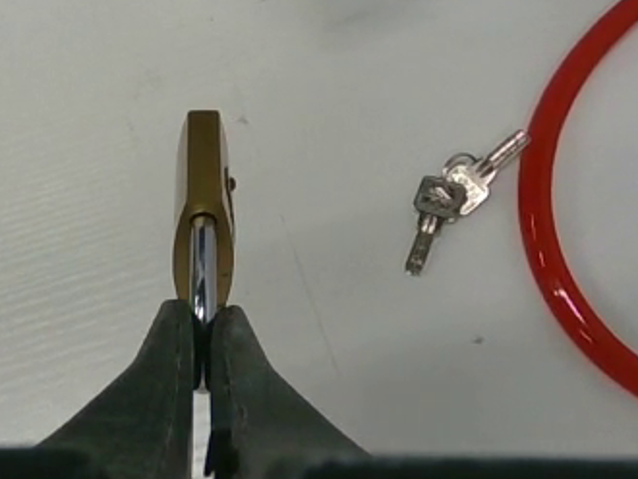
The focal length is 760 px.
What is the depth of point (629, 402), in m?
0.278
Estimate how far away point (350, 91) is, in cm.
32.1
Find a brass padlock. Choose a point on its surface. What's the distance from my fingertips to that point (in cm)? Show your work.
Where the fingertips would meet: at (206, 325), depth ≈ 14.9 cm
Brass padlock: at (203, 194), depth ≈ 15.4 cm
Forward = object depth − fingertip depth = 15.4 − 14.9 = 0.5 cm
Right of the fingertips ≈ -0.1 cm
Down from the fingertips ≈ -2.6 cm
Total distance = √(forward² + right² + down²) = √(0.5² + (-0.1)² + (-2.6)²) = 2.6 cm
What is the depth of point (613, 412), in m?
0.277
